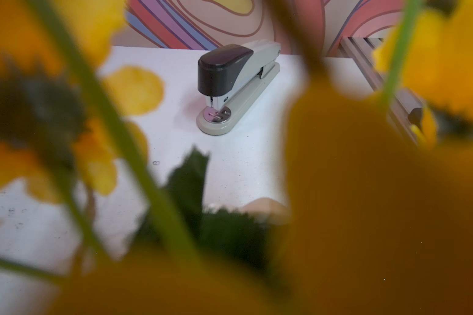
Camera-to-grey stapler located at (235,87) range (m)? 0.196 m
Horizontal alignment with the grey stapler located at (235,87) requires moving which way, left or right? left
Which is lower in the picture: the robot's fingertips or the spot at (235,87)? the robot's fingertips
